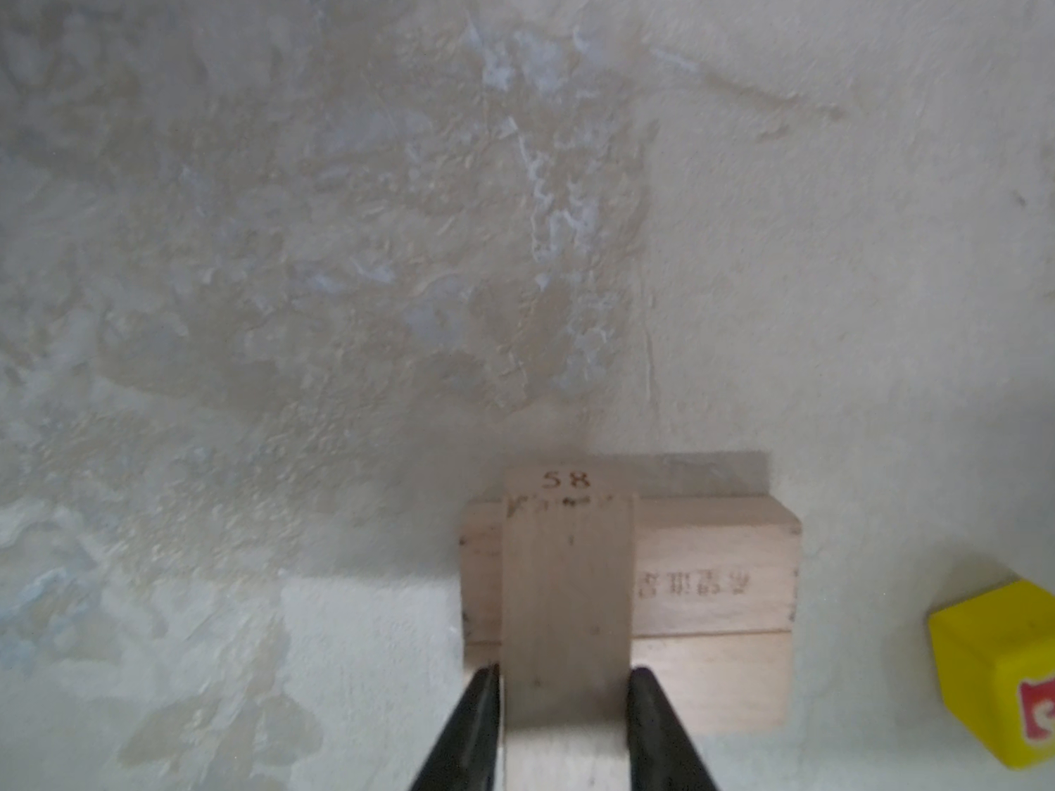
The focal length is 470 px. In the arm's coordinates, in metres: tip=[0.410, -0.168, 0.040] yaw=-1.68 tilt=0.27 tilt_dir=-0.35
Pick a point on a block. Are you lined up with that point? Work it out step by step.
Block: at (1021, 652)
Going straight down, the gripper lands at: (561, 652)
Gap right in the picture ≈ 0.107 m
Gap up in the picture ≈ -0.011 m
Picture right, in the arm's axes = (cos(yaw), sin(yaw)) = (cos(-1.68), sin(-1.68)) = (-0.109, -0.994)
Picture up, in the arm's axes = (-sin(yaw), cos(yaw)) = (0.994, -0.109)
Move = gap right × picture right + gap up × picture up = 0.107 × (-0.109, -0.994) + (-0.011) × (0.994, -0.109) = (-0.023, -0.105) m
Goal = tip + move = (0.410, -0.168) + (-0.023, -0.105) = (0.387, -0.273) m
Length of the move = √((-0.023)² + (-0.105)²) = 0.107 m
Lined up (within 0.02 m)? 0.107 ≥ 0.02, so no
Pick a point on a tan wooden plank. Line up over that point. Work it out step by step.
Tan wooden plank: at (571, 506)
Going straight down, the gripper lands at: (561, 652)
Gap right in the picture ≈ 0.002 m
Gap up in the picture ≈ 0.031 m
Picture right, in the arm's axes = (cos(yaw), sin(yaw)) = (cos(-1.68), sin(-1.68)) = (-0.109, -0.994)
Picture up, in the arm's axes = (-sin(yaw), cos(yaw)) = (0.994, -0.109)
Move = gap right × picture right + gap up × picture up = 0.002 × (-0.109, -0.994) + 0.031 × (0.994, -0.109) = (0.031, -0.005) m
Goal = tip + move = (0.410, -0.168) + (0.031, -0.005) = (0.441, -0.173) m
Length of the move = √(0.031² + (-0.005)²) = 0.031 m
Lined up before the move (within 0.02 m)? 0.031 ≥ 0.02, so no
